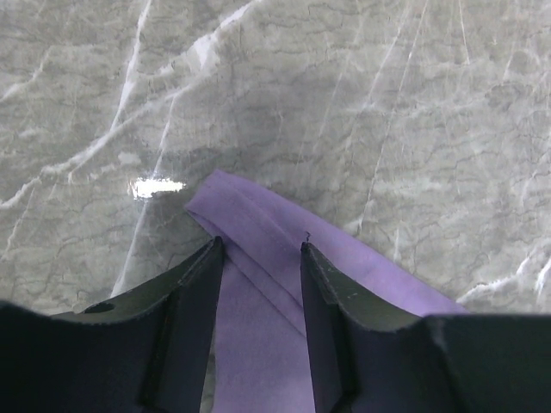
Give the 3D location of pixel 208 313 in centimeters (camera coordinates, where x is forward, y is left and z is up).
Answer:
(12.1, 2.3, -3.8)

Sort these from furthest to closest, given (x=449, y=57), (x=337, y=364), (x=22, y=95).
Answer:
(x=449, y=57) > (x=22, y=95) > (x=337, y=364)

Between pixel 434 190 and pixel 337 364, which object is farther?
pixel 434 190

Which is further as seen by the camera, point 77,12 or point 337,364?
point 77,12

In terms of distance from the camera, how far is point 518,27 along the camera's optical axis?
17.2 cm

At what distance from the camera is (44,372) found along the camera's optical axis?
1.64 inches

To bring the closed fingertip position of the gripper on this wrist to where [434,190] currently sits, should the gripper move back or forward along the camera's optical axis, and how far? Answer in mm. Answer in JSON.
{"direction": "forward", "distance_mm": 23}

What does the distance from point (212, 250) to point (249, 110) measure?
65 mm

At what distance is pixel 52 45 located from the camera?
0.134m

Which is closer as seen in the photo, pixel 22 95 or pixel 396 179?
pixel 22 95

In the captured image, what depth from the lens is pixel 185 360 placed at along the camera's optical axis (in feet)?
0.302

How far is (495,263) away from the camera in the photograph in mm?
184

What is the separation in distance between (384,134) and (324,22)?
0.194 ft

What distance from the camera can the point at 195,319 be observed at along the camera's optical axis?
0.336ft

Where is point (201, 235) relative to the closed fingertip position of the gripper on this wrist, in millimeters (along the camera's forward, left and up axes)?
(3, 27, 6)

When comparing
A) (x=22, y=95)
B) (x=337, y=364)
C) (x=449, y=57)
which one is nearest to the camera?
(x=337, y=364)

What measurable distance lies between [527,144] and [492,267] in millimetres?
69

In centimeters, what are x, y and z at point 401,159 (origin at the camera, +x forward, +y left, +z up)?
(16.7, -6.3, 2.4)

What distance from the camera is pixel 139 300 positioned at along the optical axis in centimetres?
8.1

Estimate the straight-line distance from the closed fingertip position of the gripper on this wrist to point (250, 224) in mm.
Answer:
13

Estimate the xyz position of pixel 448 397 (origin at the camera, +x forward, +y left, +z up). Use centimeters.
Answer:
(3.1, -1.6, -1.7)

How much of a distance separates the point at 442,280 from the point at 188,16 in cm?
17.9

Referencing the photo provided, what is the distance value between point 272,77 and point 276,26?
0.89 inches

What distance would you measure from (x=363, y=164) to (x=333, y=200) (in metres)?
0.023

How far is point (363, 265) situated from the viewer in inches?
6.56

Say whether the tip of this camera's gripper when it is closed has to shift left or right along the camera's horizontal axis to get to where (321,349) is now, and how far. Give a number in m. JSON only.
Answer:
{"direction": "right", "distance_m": 0.018}

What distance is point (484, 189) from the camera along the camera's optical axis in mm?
178
